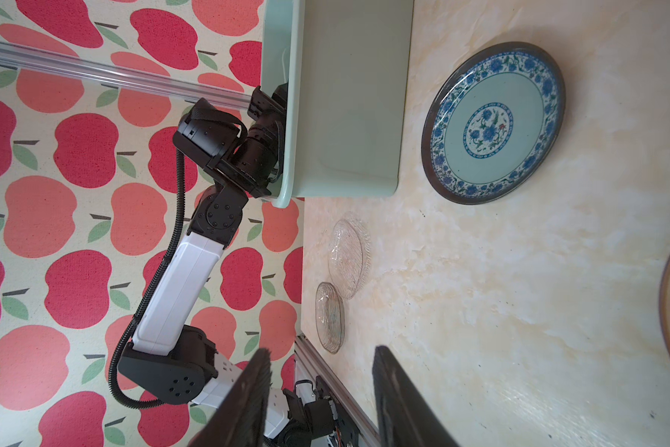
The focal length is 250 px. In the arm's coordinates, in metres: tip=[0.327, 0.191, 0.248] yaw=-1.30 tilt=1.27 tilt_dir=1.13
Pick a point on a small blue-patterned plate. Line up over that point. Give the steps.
Small blue-patterned plate: at (493, 121)
Spot straight below the gripper: (615, 314)
Gap right in the image ≈ -0.056 m
Gap up in the image ≈ 0.174 m
Image right, in the arm's axes = (cos(yaw), sin(yaw)) = (cos(-1.30), sin(-1.30)) = (0.267, -0.964)
Image up, in the arm's axes = (-sin(yaw), cos(yaw)) = (0.964, 0.267)
Move = gap right × image right + gap up × image up = -0.056 × (0.267, -0.964) + 0.174 × (0.964, 0.267) = (0.153, 0.100) m
Goal = tip + move = (0.327, 0.191) + (0.153, 0.100) = (0.480, 0.291) m
Distance to move = √(0.153² + 0.100²) = 0.183 m
Lined up already (within 0.02 m)? 0.183 ≥ 0.02, so no
